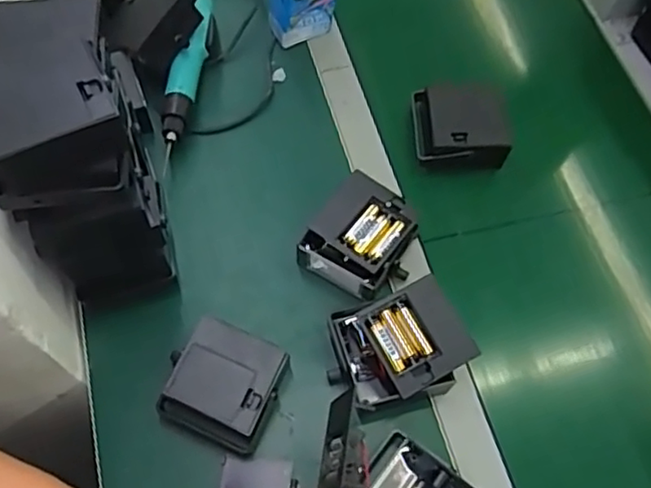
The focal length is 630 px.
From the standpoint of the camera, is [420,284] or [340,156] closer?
[420,284]

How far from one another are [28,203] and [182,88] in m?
0.302

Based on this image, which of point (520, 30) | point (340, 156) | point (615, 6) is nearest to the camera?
point (340, 156)

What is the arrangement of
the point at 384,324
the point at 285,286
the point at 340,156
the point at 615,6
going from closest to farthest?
the point at 384,324 → the point at 285,286 → the point at 340,156 → the point at 615,6

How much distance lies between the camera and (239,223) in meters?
0.659

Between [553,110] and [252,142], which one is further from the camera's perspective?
[553,110]

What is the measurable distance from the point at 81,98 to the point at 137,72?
315 mm

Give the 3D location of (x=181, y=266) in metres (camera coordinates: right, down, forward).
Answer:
(-0.145, 0.023, 0.628)

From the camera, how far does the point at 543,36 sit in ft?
3.160

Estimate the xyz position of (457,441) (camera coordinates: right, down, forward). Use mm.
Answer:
(116, 174, 563)

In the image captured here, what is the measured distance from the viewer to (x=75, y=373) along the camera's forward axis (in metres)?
0.567

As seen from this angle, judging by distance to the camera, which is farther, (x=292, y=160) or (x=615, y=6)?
(x=615, y=6)

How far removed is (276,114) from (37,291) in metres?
0.337

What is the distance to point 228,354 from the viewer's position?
1.784 ft

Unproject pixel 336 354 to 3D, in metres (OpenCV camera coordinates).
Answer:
(0.010, 0.101, 0.575)

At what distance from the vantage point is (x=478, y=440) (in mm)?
565

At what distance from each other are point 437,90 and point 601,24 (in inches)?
9.81

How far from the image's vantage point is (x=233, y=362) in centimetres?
53.9

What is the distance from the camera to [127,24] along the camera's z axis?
699 millimetres

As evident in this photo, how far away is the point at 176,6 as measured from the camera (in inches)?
26.61

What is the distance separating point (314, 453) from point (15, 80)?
375mm

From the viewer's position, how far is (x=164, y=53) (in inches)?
27.17

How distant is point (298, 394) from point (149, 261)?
0.598 feet
